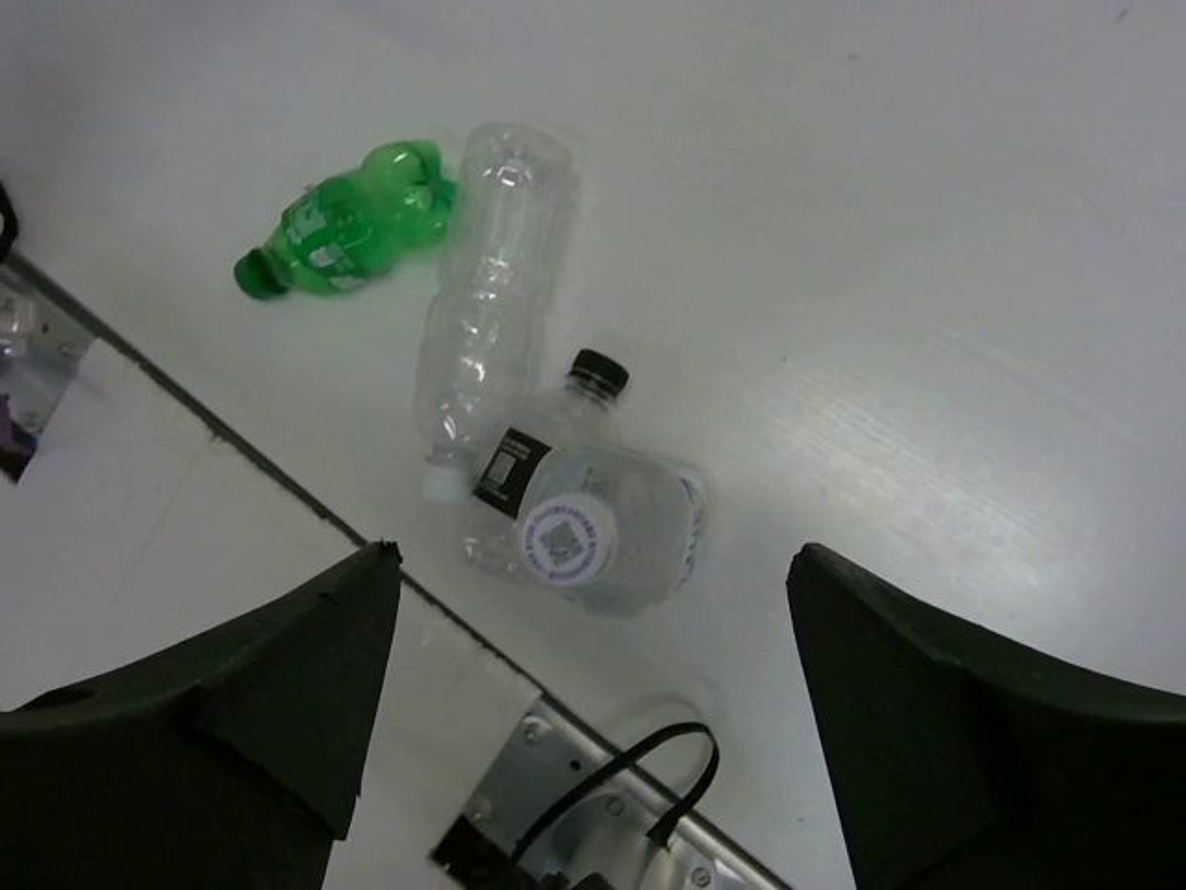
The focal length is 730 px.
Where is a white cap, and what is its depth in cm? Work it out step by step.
Position in the image: (569, 529)
Edges: (519, 539), (616, 539)
Size in the image = 616 - 519 = 97 px
Physical size: about 3.1 cm
Distance = focal length * physical size / size in the image = 730 * 3.1 / 97 = 23.3 cm
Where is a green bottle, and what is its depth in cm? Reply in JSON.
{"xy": [347, 230], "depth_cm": 41.9}
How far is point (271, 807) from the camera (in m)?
0.090
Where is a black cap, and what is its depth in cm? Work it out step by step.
Position in the image: (595, 369)
Edges: (575, 361), (625, 386)
Size in the image = sqrt((625 - 575)^2 + (386 - 361)^2) = 56 px
Physical size: about 3.1 cm
Distance = focal length * physical size / size in the image = 730 * 3.1 / 56 = 40.4 cm
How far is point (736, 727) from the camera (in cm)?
40.6
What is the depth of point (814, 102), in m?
0.407
